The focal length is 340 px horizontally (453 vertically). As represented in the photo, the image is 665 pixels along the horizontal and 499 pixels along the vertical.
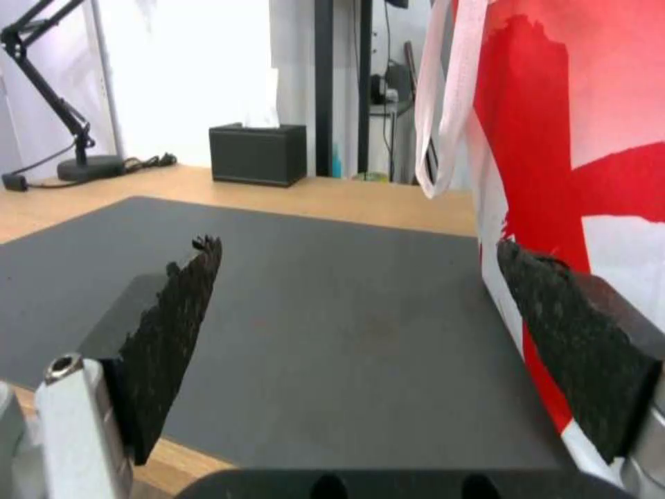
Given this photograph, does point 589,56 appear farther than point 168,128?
No

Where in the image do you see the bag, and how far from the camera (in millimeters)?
[567, 139], 193 millimeters

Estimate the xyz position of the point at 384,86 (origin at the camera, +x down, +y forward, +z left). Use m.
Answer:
(-0.748, 2.082, -0.298)

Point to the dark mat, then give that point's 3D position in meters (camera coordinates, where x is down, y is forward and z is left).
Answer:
(311, 311), at (0.051, 0.363, 0.026)

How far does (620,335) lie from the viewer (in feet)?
0.256

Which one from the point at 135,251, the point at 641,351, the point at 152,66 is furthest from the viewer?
the point at 152,66

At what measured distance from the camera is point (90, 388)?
66 mm

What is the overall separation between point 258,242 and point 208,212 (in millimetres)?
169

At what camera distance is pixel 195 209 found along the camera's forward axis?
0.636m

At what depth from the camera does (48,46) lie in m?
0.971

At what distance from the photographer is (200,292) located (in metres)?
0.109

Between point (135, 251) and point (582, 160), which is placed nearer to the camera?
point (582, 160)

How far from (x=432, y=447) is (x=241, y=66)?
83.1 centimetres

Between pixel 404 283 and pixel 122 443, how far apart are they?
0.361m

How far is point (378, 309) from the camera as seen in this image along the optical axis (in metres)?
0.368

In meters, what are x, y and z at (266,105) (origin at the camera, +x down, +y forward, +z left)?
(-0.250, 0.786, 0.162)

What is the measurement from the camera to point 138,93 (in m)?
0.974

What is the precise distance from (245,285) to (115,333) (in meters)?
0.336

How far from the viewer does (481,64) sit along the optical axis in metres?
0.248
